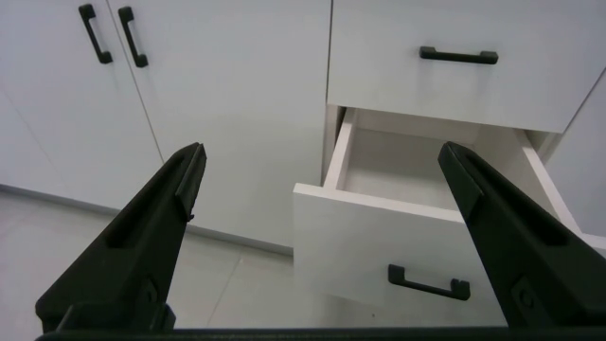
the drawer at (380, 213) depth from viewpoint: 35.0 centimeters
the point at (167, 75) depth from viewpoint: 58.2 centimeters
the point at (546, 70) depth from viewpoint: 43.0 centimeters
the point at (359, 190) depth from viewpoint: 62.5 centimeters
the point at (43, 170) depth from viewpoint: 87.8 centimeters
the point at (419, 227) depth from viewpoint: 35.1 centimeters
